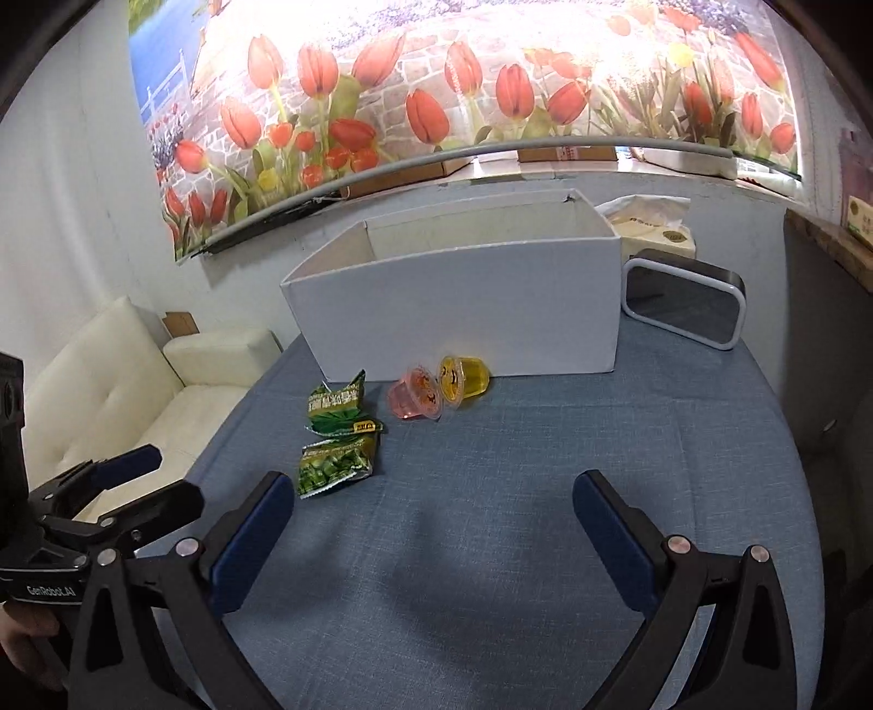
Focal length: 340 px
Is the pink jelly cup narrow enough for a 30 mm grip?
No.
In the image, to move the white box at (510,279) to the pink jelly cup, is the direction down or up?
Down.
